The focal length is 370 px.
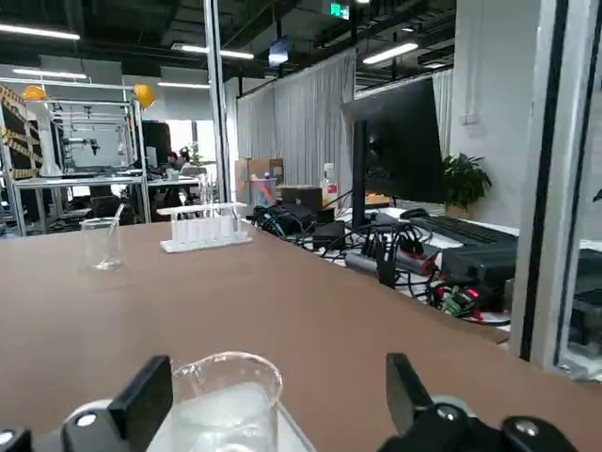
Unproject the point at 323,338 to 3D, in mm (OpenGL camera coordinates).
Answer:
(25, -135, -443)

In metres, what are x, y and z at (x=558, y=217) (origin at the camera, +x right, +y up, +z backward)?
(0.236, 0.010, -0.332)

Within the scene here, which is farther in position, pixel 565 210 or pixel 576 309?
pixel 576 309

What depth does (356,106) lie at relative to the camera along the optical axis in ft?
3.981

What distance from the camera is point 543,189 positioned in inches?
13.44

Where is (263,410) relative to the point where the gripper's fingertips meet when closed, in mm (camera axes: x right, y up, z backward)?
(-19, -76, -105)

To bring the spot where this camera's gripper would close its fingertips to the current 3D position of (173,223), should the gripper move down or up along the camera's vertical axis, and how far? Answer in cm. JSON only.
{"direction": "up", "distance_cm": 6.4}

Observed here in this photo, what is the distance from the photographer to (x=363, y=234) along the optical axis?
1108mm

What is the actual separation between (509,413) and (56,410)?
397 mm

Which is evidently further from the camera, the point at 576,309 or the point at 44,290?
the point at 44,290

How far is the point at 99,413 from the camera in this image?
9.8 cm

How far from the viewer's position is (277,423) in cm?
25.1

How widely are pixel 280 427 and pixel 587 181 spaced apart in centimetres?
33.7

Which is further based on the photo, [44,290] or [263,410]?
[44,290]

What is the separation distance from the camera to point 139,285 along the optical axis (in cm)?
65.1

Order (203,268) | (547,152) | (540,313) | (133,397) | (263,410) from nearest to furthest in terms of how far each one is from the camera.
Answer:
(133,397) < (263,410) < (547,152) < (540,313) < (203,268)

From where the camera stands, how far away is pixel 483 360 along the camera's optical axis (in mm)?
385

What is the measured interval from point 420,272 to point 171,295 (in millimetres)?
455

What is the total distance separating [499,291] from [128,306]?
22.08 inches

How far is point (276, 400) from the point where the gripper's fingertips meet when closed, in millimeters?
137

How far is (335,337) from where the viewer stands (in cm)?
44.5

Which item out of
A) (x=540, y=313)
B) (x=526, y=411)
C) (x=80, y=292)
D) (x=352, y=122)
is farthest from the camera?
(x=352, y=122)

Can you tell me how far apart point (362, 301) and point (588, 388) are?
280 millimetres

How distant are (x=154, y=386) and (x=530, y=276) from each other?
0.367 metres

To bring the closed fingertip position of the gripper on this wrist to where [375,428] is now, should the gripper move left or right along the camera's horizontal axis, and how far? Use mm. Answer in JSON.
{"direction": "right", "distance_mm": 68}

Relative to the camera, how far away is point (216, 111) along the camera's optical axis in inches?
51.12

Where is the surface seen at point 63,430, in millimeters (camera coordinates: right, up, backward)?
(-61, -52, -92)
